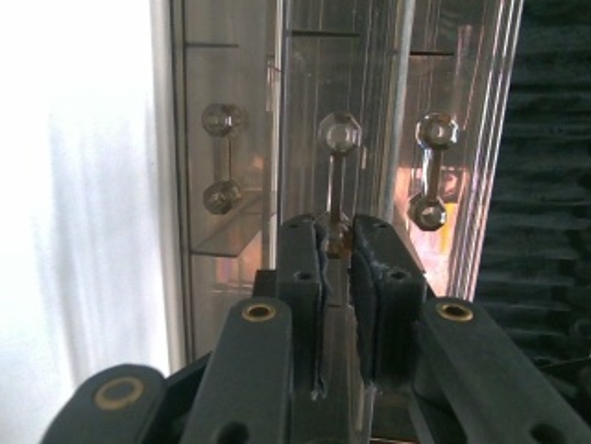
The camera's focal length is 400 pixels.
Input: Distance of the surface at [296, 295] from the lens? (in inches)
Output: 3.0 in
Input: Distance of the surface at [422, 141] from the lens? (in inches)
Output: 4.4 in
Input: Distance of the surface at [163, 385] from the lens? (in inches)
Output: 2.2 in
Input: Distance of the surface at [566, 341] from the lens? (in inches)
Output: 99.6 in
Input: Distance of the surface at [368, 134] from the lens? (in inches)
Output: 4.3 in
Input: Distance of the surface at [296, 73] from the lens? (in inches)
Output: 4.2 in
